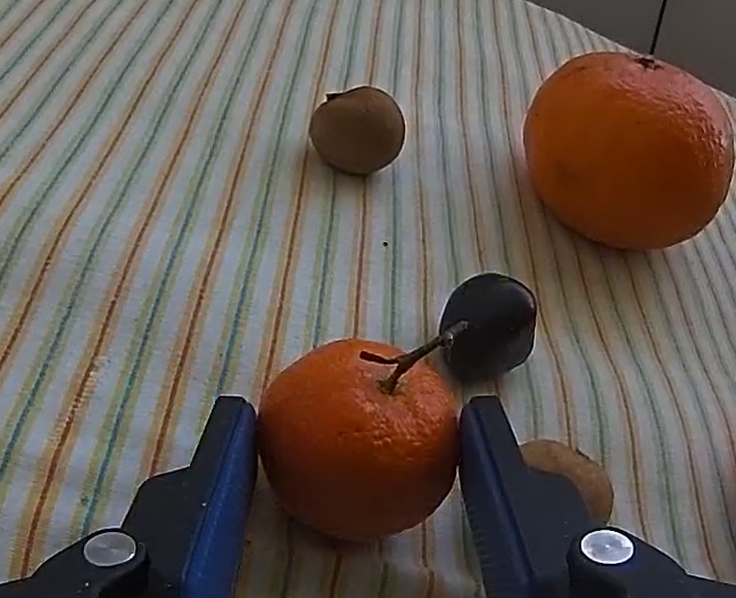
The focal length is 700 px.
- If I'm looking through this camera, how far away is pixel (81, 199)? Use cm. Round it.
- It's roughly 16 centimetres from the lens.
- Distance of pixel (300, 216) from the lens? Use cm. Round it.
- About 18 centimetres from the camera.
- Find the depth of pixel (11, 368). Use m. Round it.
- Its depth is about 0.13 metres.
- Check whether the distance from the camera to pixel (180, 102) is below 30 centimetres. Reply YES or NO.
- YES
